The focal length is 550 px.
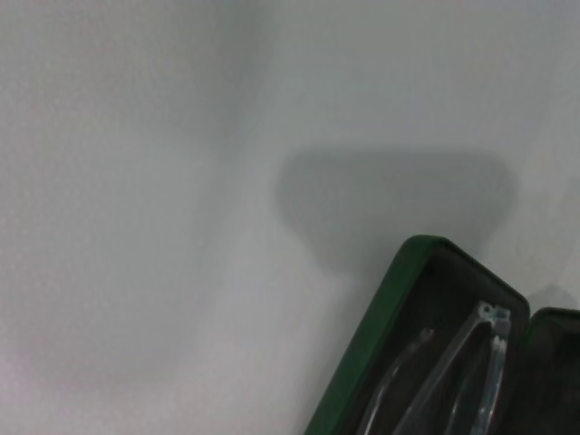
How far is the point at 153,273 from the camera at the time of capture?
19.3 cm

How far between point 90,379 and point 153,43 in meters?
0.118

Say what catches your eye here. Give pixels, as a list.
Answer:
- clear glasses [495, 372]

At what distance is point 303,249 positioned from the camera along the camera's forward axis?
0.212 metres

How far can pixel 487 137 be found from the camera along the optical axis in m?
0.241

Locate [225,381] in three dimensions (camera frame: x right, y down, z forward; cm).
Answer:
(-2.6, 5.9, 20.1)

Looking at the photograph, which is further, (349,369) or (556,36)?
(556,36)

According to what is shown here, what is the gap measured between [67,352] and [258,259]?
72mm

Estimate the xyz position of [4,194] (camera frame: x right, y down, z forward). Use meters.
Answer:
(-0.094, -0.008, 0.178)

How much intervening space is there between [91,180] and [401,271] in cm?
11.8

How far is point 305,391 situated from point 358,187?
0.082 metres

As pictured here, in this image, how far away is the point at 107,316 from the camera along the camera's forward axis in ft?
0.617

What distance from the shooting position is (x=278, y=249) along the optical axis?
209 millimetres

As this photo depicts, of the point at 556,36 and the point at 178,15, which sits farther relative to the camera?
the point at 556,36

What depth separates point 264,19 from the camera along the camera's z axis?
0.208 m

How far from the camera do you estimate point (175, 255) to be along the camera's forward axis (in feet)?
0.643

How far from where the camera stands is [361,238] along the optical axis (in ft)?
0.723
